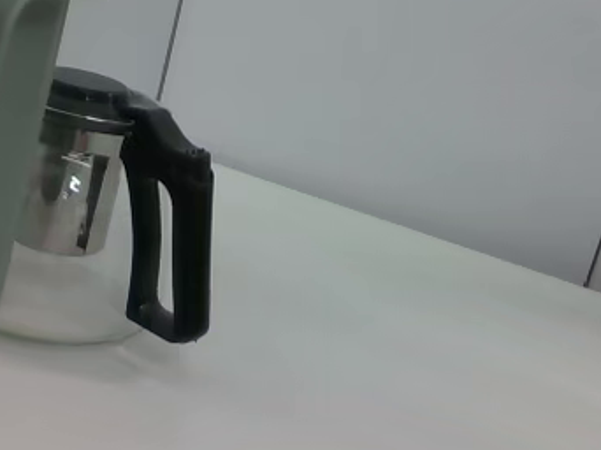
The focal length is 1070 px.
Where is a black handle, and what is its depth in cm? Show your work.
Position in the image: (160, 153)
Endpoints: (165, 110), (172, 342)
Span in the image = √((172 - 165)² + (342 - 110)²) = 232 px
Actual span ≈ 10.8 cm
Depth = focal length · actual span / span in the image = 1070 · 10.8 / 232 = 49.8 cm
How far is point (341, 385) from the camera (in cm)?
54.2
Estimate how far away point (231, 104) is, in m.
0.904
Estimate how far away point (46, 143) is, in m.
0.486
